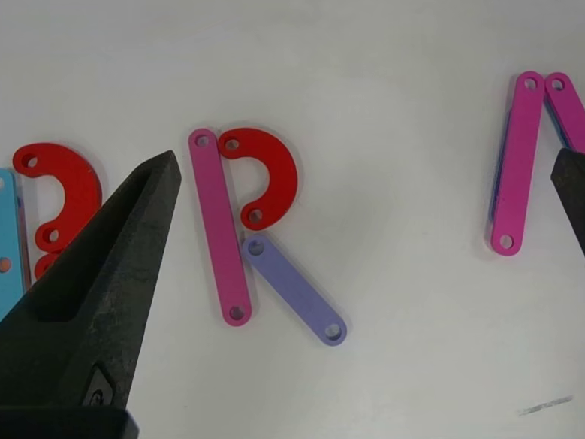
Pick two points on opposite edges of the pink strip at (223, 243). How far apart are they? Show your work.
True size ≈ 13.1 cm
Endpoints: (200, 128), (239, 324)
Size in the image = √((239 − 200)² + (324 − 128)²) = 200 px
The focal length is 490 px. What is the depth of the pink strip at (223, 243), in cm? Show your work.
Depth = focal length × true size / size in the image = 490 × 13.1 / 200 = 32.1 cm
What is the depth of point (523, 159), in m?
0.329
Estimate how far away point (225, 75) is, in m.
0.341
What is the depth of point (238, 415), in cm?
29.4
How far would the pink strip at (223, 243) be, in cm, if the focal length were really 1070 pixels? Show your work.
Depth = focal length × true size / size in the image = 1070 × 13.1 / 200 = 70.1 cm
